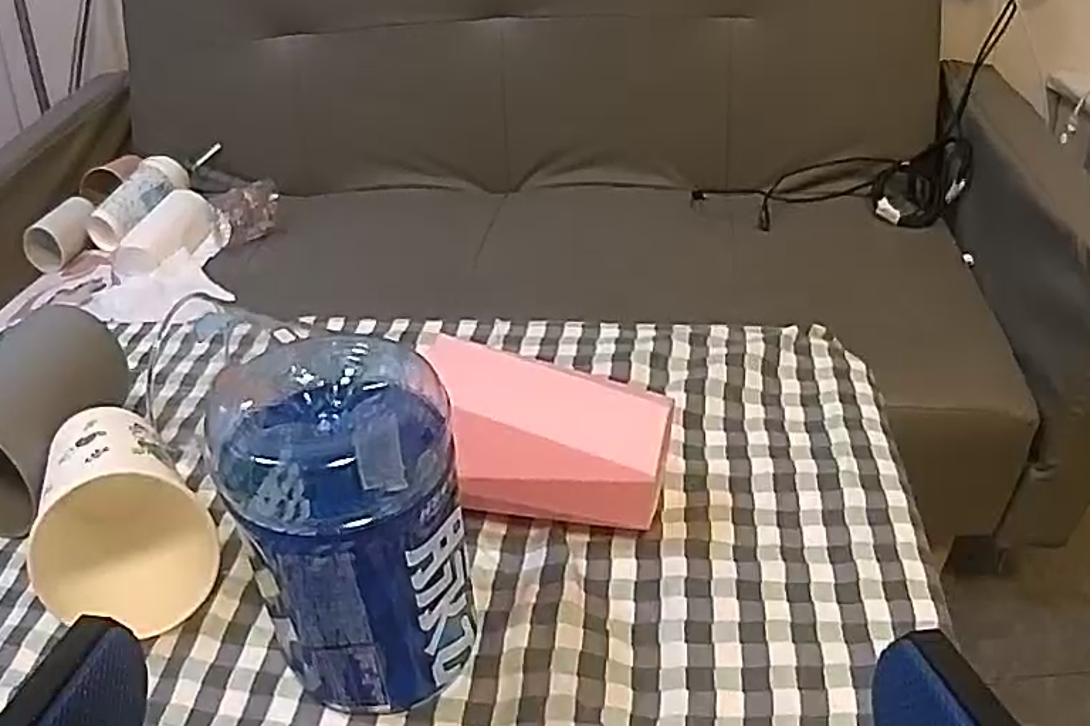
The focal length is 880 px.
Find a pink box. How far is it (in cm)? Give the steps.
Location: (557, 443)
Edges: (524, 515), (549, 365)
Size in pixels = sqrt((549 - 524)^2 + (515 - 365)^2) = 152 px
Physical size: about 5.7 cm
Distance = focal length * physical size / size in pixels = 880 * 5.7 / 152 = 33.0 cm
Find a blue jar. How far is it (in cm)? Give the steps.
Location: (328, 437)
Edges: (246, 535), (458, 509)
Size in pixels = sqrt((458 - 246)^2 + (535 - 509)^2) = 214 px
Physical size: about 6.0 cm
Distance = focal length * physical size / size in pixels = 880 * 6.0 / 214 = 24.7 cm
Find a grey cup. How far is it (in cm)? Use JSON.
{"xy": [68, 360], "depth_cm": 36.7}
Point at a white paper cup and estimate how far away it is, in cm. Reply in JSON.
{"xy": [124, 539], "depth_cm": 29.8}
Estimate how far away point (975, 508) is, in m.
0.785
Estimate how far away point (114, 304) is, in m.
0.959
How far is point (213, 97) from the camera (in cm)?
118.0
